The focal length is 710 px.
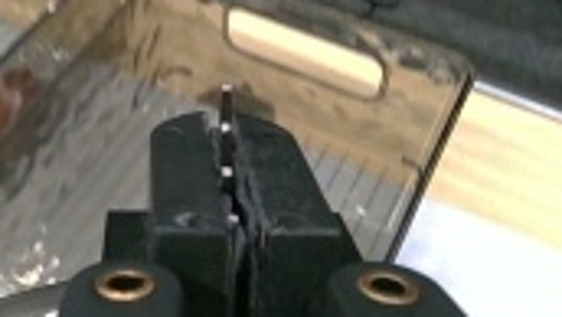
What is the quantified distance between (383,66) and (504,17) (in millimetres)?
1192

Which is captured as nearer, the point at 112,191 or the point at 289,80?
the point at 112,191

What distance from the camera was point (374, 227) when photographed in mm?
349

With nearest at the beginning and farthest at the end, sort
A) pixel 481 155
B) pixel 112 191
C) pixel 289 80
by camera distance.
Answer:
pixel 112 191, pixel 289 80, pixel 481 155

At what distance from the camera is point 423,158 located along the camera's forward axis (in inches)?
14.16

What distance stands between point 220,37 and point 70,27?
0.255 feet

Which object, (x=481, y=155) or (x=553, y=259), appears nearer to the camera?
(x=553, y=259)

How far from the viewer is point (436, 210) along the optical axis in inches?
14.02

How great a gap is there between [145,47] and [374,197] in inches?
5.38

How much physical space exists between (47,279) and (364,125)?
17.0cm

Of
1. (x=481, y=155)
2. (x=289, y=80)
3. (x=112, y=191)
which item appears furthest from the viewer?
(x=481, y=155)

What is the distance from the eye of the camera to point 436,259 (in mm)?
341

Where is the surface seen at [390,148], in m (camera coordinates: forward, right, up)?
(0.365, 0.051, 0.005)

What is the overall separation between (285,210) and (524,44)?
1414 millimetres

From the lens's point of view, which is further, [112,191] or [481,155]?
[481,155]

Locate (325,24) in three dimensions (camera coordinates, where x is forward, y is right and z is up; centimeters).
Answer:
(32.9, 1.9, 6.1)

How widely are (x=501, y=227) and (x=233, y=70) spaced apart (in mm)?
149

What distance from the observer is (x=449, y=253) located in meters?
0.344

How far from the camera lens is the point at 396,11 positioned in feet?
4.706

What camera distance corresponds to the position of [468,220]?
1.165 feet

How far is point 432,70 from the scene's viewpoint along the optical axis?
325mm

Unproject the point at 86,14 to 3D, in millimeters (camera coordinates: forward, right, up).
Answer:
(344, -98, 72)

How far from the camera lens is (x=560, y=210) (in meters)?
0.383
